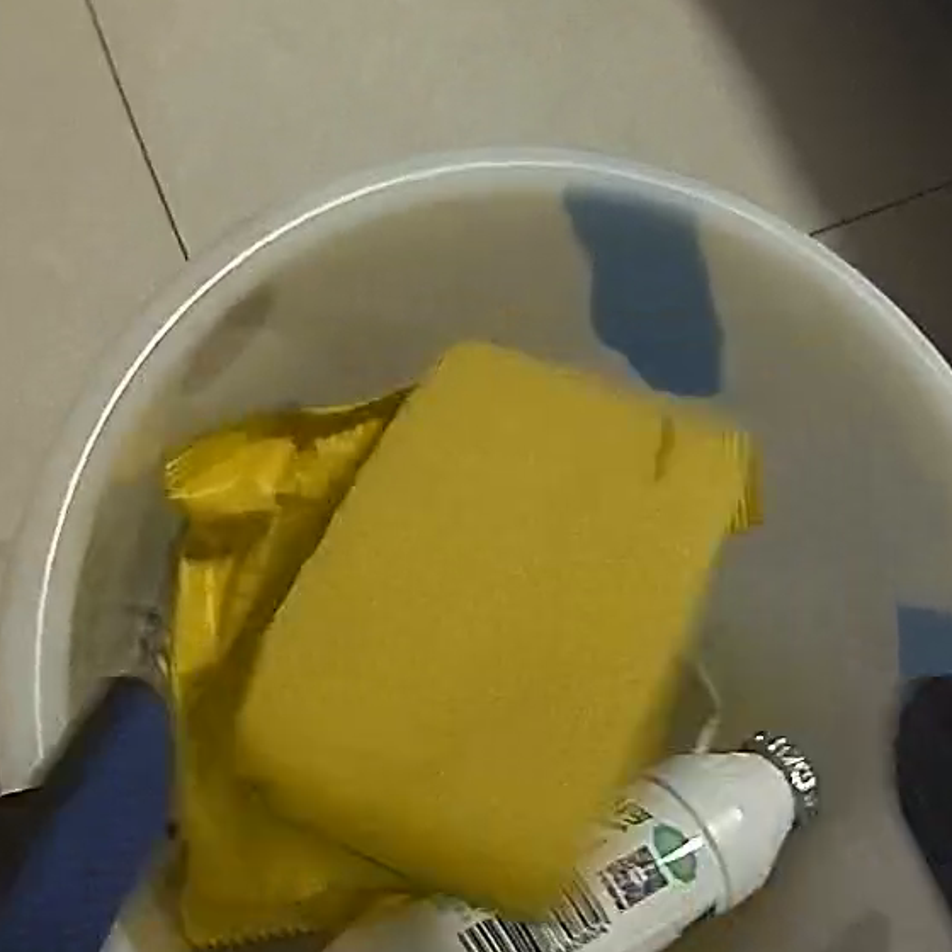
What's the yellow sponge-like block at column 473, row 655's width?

About 0.066 meters

